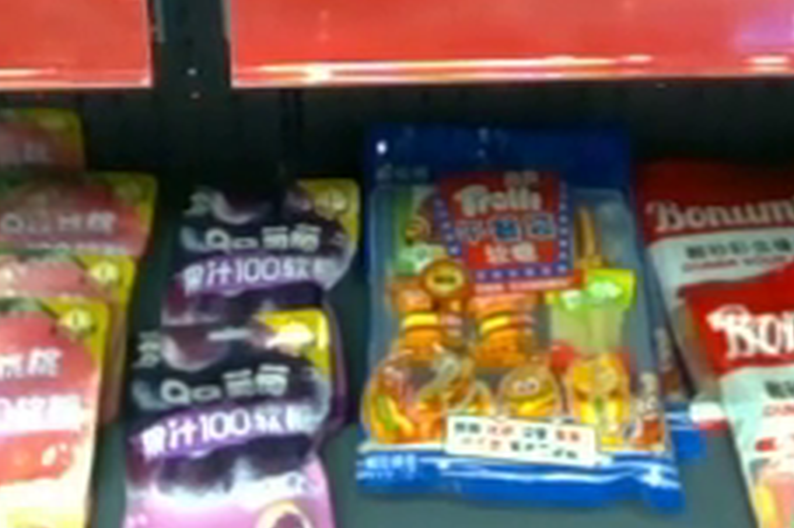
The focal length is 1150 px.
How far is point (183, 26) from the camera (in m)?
0.27
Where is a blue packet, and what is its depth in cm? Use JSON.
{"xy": [508, 403], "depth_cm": 59.8}
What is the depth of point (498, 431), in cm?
58.9
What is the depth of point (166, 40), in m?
0.27
